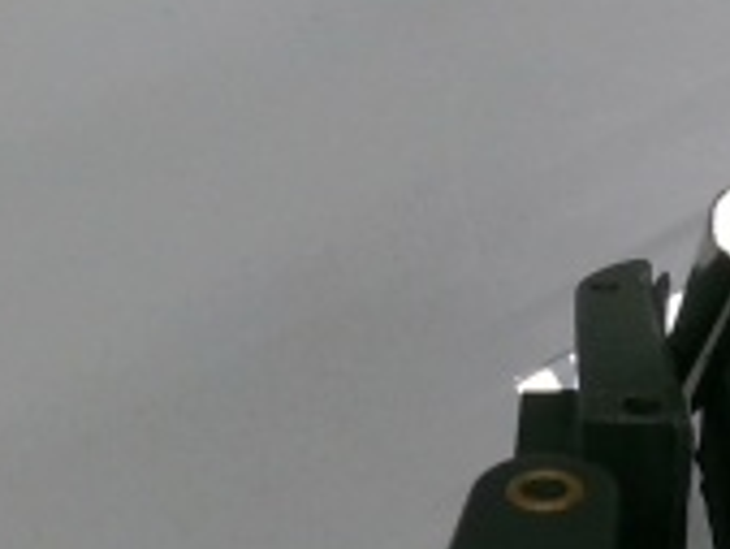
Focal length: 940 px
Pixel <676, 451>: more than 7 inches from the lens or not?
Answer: No
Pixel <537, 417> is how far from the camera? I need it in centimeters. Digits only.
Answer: 8.9
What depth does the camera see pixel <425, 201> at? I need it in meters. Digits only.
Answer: 0.161
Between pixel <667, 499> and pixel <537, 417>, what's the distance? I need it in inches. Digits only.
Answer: 0.6
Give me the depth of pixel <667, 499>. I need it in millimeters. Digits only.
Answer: 77
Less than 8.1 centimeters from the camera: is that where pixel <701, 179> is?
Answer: No
